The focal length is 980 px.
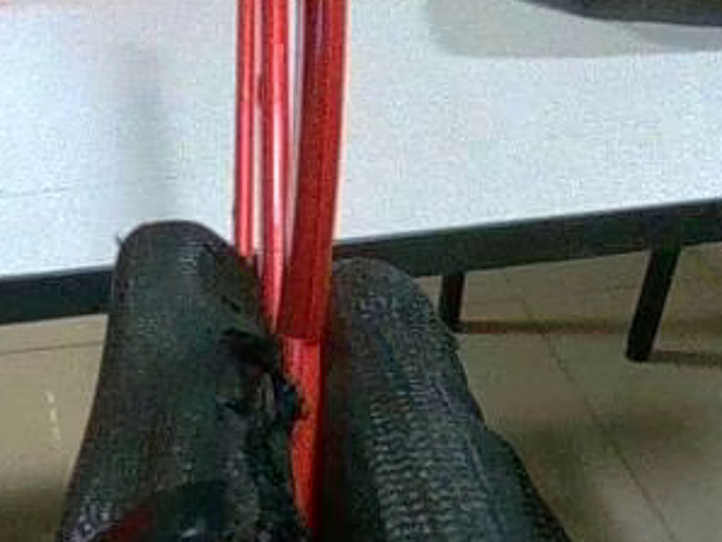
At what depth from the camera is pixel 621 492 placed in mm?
1151

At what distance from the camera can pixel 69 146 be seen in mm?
309

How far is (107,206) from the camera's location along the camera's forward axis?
0.927 ft

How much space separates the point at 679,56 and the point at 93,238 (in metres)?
0.23

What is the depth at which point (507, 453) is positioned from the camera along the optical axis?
0.07 metres

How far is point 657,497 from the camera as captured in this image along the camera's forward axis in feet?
3.77

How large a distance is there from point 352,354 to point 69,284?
0.647 ft

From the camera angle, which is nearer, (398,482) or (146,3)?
(398,482)

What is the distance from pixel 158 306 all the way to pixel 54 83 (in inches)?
11.69

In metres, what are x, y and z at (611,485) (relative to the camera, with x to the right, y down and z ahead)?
(0.267, 0.235, 1.159)

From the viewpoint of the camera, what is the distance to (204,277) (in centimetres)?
7.5

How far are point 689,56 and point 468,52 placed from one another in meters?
0.08

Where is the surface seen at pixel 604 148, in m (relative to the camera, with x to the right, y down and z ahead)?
(0.075, -0.039, 0.326)

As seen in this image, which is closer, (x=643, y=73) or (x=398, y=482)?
(x=398, y=482)

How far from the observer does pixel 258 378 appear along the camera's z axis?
0.07 metres

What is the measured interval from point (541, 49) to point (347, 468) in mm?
332

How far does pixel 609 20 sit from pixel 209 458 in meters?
0.38

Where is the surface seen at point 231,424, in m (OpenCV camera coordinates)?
(-0.008, 0.010, 0.062)

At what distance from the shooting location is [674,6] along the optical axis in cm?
41.8

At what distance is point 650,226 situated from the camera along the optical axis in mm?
306
